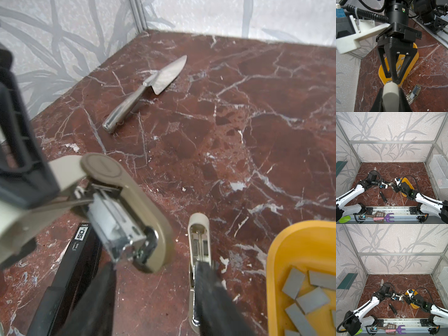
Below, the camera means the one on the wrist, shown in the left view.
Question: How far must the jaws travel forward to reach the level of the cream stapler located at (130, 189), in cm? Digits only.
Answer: 3.4

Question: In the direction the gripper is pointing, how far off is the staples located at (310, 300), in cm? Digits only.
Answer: 6.0

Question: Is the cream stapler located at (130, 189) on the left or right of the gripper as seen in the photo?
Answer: left

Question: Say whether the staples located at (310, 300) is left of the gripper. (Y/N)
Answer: N.

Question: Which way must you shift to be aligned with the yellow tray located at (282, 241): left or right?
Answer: right

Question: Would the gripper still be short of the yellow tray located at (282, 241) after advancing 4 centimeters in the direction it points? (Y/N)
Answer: Y.

